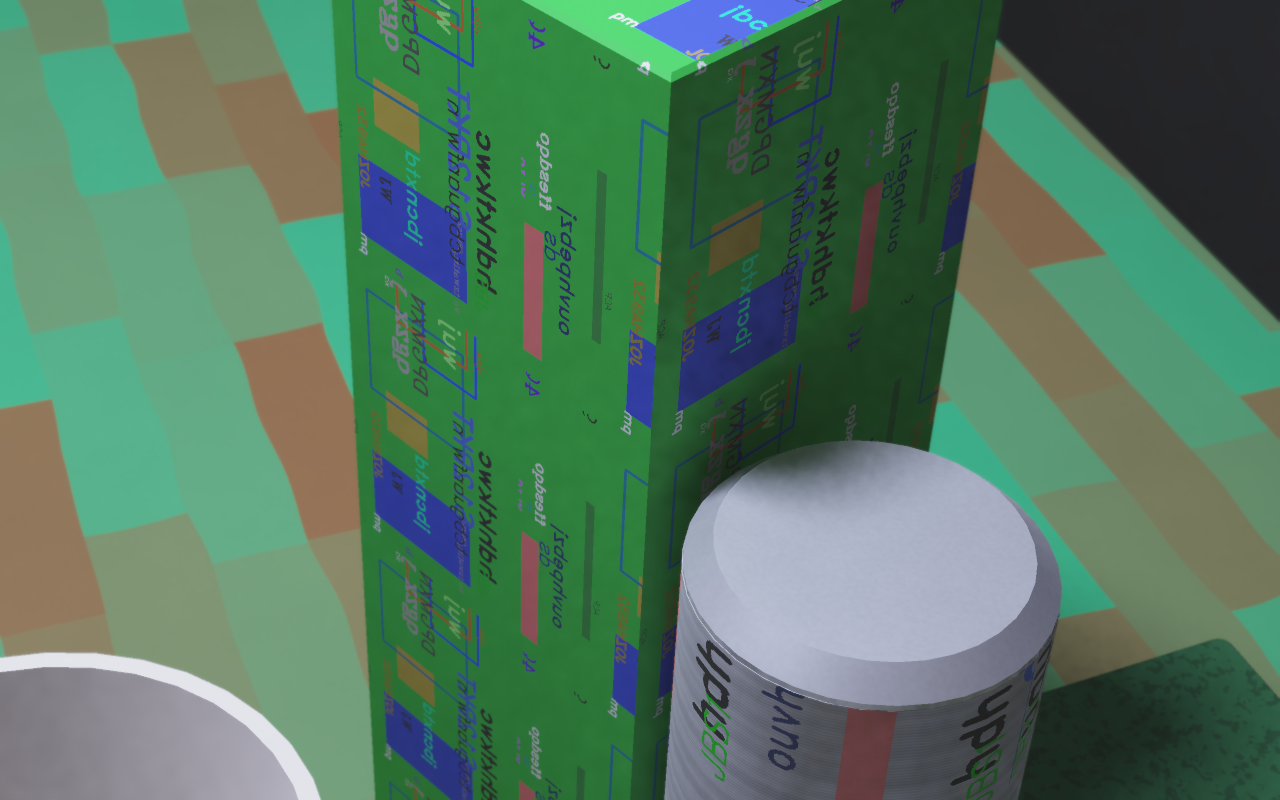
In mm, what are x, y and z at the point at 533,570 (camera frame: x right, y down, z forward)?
(-17, 27, 349)

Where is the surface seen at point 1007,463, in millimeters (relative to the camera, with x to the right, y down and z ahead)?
(89, 15, 525)

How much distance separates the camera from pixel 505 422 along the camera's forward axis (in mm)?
336

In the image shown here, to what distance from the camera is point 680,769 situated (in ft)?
1.05

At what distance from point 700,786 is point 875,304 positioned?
0.08 meters

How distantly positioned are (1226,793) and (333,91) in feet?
1.15

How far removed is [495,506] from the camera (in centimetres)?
34.9

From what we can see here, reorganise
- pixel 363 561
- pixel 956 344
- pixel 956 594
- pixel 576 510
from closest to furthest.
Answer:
pixel 956 594 → pixel 576 510 → pixel 363 561 → pixel 956 344

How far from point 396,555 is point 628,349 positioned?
94 mm

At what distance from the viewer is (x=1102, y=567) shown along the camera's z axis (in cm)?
49.7

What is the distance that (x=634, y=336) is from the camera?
0.990 feet

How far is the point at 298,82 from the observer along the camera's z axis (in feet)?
2.12

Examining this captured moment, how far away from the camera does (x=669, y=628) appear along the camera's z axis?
340 mm

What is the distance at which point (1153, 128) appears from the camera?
0.94 meters

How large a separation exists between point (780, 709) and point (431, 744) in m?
0.13

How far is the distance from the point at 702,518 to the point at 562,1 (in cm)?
7.5

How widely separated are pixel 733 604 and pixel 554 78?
0.244ft

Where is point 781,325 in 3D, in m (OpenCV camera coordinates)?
(0.021, -0.011, 0.320)

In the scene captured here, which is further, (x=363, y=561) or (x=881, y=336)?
(x=363, y=561)

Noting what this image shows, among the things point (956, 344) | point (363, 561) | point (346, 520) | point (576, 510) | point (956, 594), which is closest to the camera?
point (956, 594)

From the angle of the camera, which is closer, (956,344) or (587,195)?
(587,195)

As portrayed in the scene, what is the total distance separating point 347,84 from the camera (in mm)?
327

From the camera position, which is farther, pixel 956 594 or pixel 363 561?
pixel 363 561
